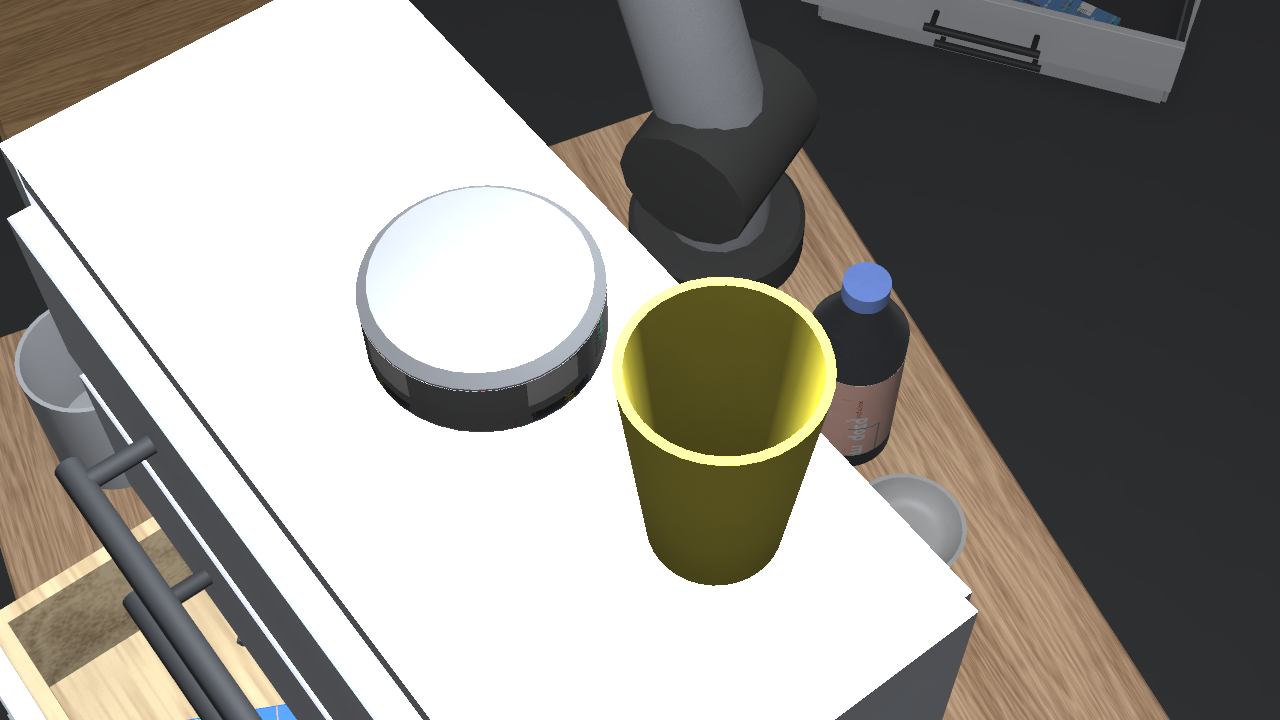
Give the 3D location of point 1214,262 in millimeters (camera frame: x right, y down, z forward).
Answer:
(762, -129, 2531)

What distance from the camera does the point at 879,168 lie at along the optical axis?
2.62 m

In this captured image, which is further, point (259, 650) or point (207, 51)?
point (259, 650)

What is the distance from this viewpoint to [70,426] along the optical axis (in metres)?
1.22

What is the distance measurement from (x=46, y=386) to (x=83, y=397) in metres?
0.04

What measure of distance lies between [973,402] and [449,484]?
1.84 meters

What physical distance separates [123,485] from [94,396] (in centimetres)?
49.2

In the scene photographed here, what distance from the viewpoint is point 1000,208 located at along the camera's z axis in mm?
2582

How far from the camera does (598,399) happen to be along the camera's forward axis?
65.7cm

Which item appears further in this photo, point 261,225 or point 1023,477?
point 1023,477

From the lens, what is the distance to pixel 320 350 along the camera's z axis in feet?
2.19

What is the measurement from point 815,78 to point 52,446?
164.3cm

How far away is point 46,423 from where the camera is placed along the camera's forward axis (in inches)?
48.33

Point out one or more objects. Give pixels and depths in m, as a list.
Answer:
- can [483,308]: 0.635 m
- bottle [863,361]: 1.188 m

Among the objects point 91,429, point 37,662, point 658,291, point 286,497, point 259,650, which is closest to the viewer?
point 286,497

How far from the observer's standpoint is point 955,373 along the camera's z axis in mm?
2437

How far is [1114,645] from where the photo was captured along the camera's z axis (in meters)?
1.22

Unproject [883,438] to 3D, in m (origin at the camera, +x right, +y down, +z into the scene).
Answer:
(0.163, 0.053, 1.280)
